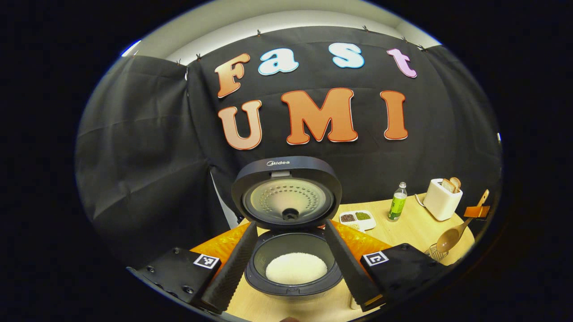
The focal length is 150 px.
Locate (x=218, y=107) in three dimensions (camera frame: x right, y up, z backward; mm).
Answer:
(-456, 426, -813)

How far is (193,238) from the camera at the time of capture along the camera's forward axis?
26.73 inches

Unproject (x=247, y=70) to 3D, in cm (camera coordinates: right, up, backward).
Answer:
(-24.2, 64.7, -68.7)

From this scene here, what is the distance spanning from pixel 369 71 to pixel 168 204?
136.1cm

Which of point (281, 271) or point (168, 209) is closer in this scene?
point (281, 271)

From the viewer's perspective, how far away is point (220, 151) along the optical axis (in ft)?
3.147

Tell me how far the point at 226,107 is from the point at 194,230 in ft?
3.129

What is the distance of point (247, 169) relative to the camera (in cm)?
25.6

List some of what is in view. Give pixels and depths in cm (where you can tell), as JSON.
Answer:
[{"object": "table", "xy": [411, 227]}, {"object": "orange mat", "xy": [214, 246], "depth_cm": 8.7}, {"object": "rice cooker", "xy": [293, 263], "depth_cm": 33.1}, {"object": "wooden spoon", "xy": [450, 237]}, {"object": "wire chopstick holder", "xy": [435, 253]}]

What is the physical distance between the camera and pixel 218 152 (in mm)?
957

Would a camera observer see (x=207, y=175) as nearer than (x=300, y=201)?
No

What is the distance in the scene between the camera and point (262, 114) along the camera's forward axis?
74.2 centimetres

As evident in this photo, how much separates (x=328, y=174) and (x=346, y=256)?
6.57 inches

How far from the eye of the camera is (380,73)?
1.588ft

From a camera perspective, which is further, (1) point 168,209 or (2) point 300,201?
(1) point 168,209

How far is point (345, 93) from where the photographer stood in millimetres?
583

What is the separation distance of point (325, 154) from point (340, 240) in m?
0.643

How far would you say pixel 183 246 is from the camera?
0.574 m
